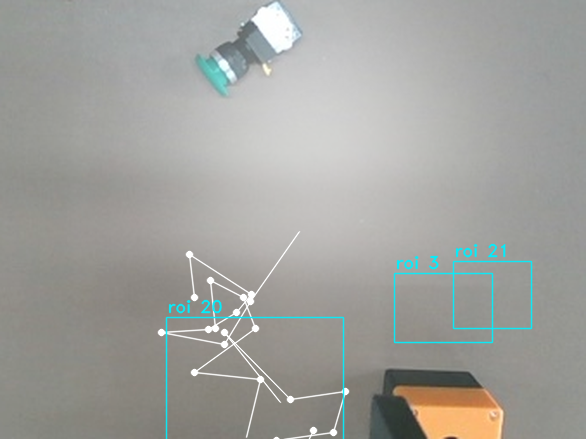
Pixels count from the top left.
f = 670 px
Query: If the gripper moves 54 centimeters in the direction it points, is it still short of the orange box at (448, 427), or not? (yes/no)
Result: no
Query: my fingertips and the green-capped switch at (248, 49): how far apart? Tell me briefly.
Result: It's 36.9 centimeters.
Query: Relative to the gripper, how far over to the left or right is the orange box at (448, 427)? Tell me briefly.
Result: About 18.6 centimeters to the right.
